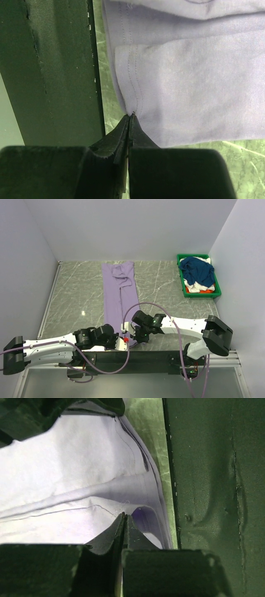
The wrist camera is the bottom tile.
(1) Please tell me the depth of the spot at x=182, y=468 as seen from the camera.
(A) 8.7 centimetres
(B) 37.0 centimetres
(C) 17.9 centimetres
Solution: C
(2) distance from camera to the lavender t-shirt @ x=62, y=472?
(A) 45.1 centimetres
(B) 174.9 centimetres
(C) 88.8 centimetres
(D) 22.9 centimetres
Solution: D
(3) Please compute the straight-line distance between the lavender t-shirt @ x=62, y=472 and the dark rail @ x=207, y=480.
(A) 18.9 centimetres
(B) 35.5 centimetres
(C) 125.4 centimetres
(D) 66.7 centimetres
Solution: A
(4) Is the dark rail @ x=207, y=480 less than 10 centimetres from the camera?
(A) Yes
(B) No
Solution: B
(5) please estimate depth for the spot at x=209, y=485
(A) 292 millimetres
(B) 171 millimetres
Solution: B
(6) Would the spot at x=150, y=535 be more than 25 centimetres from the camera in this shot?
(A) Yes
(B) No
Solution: B
